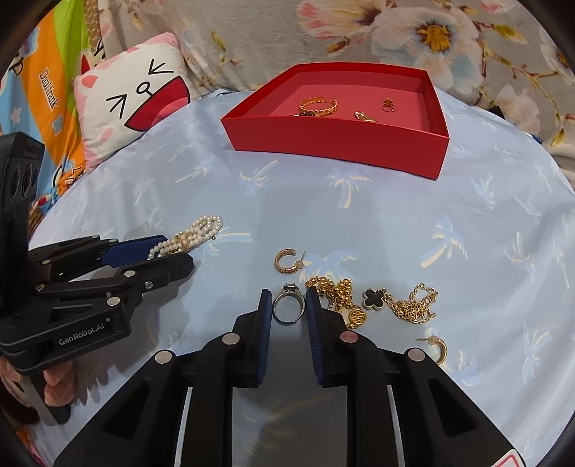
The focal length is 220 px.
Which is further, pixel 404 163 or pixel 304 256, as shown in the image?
pixel 404 163

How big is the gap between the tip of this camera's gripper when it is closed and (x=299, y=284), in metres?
0.01

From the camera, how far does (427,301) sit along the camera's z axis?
0.369 ft

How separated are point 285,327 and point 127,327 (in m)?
0.08

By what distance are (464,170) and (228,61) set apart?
56.4 cm

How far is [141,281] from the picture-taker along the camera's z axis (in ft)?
0.33

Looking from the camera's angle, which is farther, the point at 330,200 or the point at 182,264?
the point at 330,200

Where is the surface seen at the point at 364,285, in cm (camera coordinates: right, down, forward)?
(4.6, 2.7, 12.8)

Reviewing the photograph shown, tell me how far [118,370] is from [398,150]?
0.29m

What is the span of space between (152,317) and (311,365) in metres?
0.11

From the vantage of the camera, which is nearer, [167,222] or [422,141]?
[422,141]

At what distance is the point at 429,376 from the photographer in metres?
0.05

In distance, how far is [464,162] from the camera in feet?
0.61

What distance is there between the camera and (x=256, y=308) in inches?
5.05

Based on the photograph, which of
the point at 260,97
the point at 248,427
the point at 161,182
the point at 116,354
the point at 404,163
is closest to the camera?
the point at 248,427

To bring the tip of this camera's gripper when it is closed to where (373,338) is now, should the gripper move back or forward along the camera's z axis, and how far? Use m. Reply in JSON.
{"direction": "back", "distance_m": 0.023}

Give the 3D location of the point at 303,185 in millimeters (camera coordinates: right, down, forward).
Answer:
(13, -50, 195)

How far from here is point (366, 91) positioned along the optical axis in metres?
0.30

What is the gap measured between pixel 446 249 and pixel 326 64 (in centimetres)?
37.0

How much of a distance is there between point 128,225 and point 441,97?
0.50 meters

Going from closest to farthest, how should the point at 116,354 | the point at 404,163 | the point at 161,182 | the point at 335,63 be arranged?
1. the point at 116,354
2. the point at 404,163
3. the point at 161,182
4. the point at 335,63

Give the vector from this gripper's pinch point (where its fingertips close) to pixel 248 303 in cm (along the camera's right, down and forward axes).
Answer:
(-2.6, 0.1, 0.2)

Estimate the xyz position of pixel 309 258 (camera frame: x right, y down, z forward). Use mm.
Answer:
(14, 11, 146)

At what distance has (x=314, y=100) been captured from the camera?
29.7cm

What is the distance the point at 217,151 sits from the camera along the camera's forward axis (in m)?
0.27

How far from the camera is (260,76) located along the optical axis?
43.6 cm

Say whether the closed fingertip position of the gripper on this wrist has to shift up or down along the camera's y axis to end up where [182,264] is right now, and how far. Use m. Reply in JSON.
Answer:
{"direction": "up", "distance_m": 0.021}
